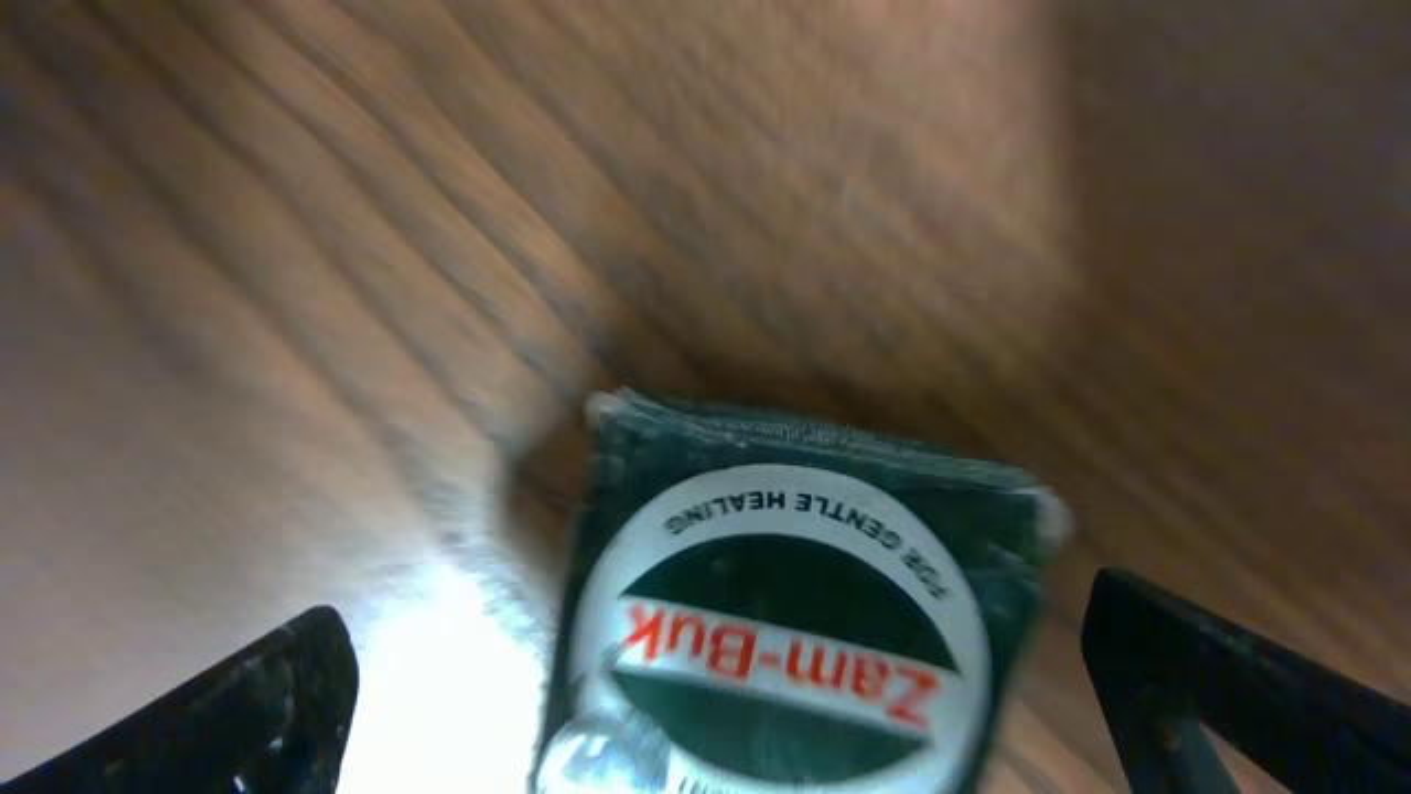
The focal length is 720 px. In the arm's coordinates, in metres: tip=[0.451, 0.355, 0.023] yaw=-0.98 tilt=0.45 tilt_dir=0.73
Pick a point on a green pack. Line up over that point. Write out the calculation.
Green pack: pixel (810, 559)
Where the gripper would land: (699, 649)
Gap right in the picture ≈ 0.016 m
Gap up in the picture ≈ 0.012 m
Picture right, in the arm's axes = (cos(yaw), sin(yaw)) = (cos(-0.98), sin(-0.98)) = (0.557, -0.830)
Picture up, in the arm's axes = (-sin(yaw), cos(yaw)) = (0.830, 0.557)
Move = gap right · picture right + gap up · picture up = 0.016 · (0.557, -0.830) + 0.012 · (0.830, 0.557) = (0.019, -0.007) m
Goal = tip + move = (0.451, 0.355) + (0.019, -0.007) = (0.470, 0.348) m
Length of the move = √(0.019² + (-0.007)²) = 0.02025 m
Lined up already (within 0.02 m)? 0.02025 ≥ 0.02, so no
